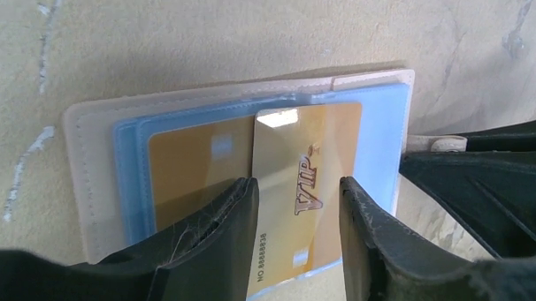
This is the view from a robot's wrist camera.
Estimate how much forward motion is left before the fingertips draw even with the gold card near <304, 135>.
0.027 m
